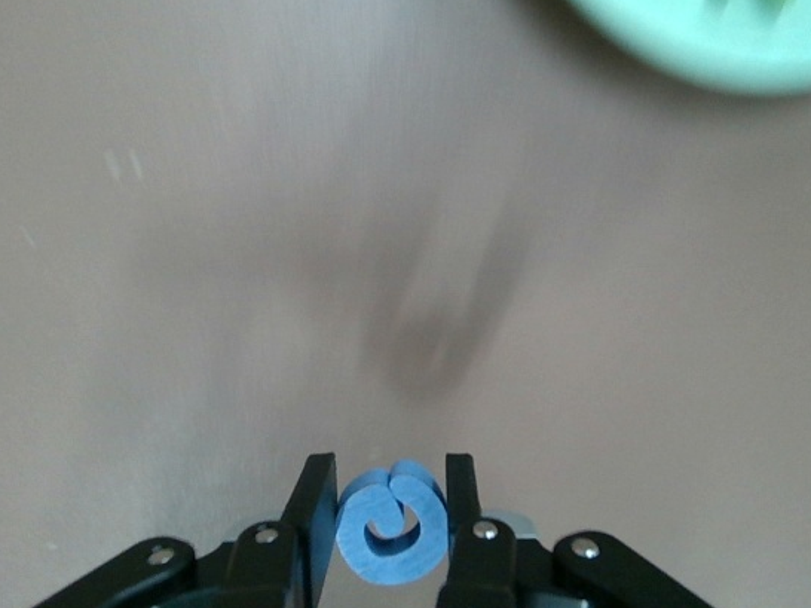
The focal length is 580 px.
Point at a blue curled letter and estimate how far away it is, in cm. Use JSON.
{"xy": [382, 555], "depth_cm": 14.5}
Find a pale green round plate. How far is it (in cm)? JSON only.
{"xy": [738, 3], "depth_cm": 19.7}
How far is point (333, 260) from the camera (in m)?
0.200
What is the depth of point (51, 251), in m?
0.187
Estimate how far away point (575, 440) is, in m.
0.226
